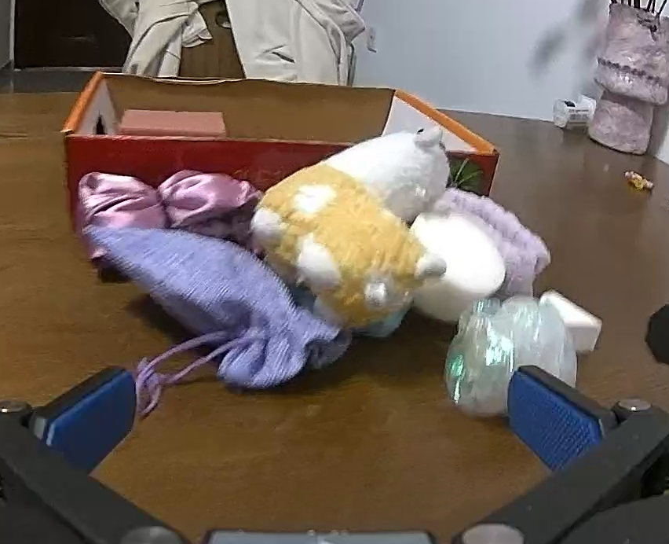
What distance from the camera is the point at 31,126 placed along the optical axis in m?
0.584

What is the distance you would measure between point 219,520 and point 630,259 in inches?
16.83

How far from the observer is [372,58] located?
2078mm

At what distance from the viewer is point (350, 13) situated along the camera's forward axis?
4.146 feet

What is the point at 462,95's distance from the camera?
1.527 metres

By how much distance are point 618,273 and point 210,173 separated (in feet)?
1.102

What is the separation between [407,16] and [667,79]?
1154mm

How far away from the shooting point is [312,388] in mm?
283

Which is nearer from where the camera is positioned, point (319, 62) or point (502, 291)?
point (502, 291)

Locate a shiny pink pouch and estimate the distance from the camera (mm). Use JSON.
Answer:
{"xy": [160, 201], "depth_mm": 355}

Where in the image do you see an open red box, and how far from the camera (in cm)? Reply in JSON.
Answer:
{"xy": [278, 156], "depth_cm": 39.9}

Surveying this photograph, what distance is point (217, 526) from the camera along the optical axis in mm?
202

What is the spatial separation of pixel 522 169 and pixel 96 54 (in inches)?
178.31

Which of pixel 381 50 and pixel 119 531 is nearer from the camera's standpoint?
pixel 119 531

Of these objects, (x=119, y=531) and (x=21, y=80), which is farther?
(x=21, y=80)

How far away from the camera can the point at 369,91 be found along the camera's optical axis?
2.050ft

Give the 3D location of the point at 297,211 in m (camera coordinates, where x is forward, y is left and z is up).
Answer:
(0.287, 0.018, 0.029)

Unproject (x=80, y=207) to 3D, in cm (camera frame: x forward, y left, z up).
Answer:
(35.3, 16.4, 4.0)

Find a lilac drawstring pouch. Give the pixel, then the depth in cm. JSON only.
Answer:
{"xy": [222, 293], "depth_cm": 26.9}

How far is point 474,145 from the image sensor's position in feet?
1.578
